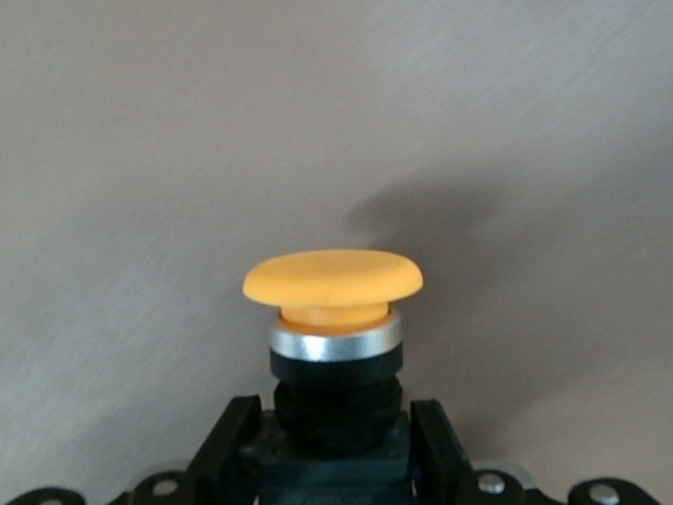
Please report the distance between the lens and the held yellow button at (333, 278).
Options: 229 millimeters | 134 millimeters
134 millimeters
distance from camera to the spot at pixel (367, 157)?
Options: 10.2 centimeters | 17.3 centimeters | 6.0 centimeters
17.3 centimeters
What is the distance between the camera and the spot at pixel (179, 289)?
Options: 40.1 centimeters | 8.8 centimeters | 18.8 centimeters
18.8 centimeters
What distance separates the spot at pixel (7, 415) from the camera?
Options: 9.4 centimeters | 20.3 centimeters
20.3 centimeters
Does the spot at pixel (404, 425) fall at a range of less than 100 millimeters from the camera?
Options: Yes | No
No
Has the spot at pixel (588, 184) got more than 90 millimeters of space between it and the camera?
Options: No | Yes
Yes
